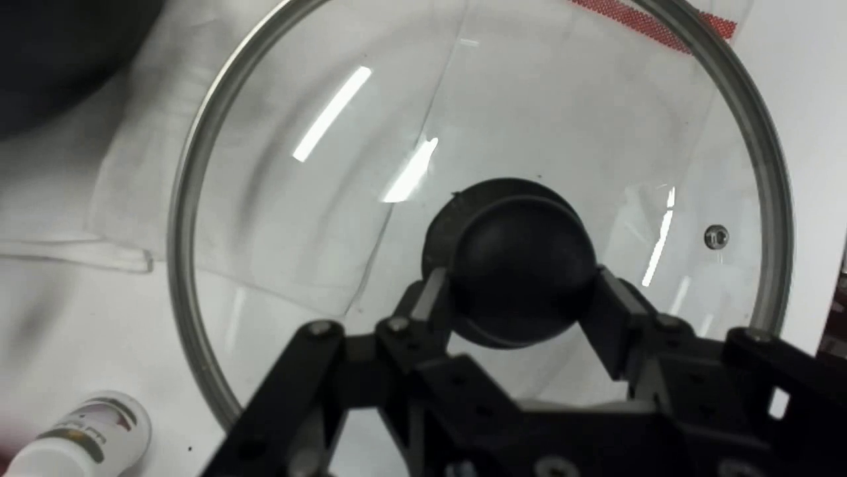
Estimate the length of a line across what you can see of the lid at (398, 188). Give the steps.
Actual size ≈ 24.6 cm
Edge pixels: (169, 228), (771, 124)
Size in pixels = √((771 − 169)² + (228 − 124)²) = 611 px
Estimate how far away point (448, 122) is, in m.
0.261
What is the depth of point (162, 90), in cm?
24.9
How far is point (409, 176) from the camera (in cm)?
26.2
